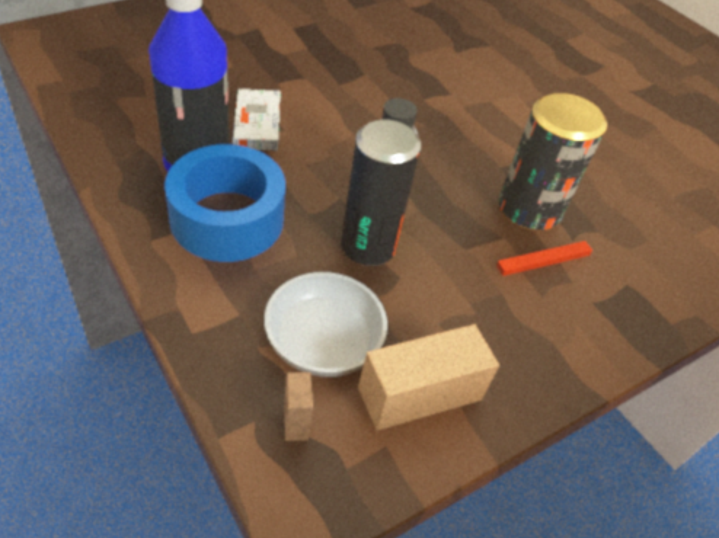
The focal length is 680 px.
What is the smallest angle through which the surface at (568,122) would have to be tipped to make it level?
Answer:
1°.
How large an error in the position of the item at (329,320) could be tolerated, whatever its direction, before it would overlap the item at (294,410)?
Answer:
2 cm.
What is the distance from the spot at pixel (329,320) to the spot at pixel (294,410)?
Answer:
13 cm.
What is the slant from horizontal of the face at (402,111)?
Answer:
2°.
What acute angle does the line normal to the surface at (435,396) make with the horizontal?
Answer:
0°.
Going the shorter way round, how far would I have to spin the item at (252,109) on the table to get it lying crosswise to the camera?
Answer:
87°.
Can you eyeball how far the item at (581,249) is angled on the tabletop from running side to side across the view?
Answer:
21°.
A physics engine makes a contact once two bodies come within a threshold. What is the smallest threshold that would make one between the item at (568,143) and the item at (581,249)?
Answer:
3 cm.
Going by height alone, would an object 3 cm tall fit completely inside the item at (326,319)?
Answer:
No.
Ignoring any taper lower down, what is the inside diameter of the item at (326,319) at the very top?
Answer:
10 cm.
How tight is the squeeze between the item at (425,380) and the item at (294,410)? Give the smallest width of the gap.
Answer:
5 cm.
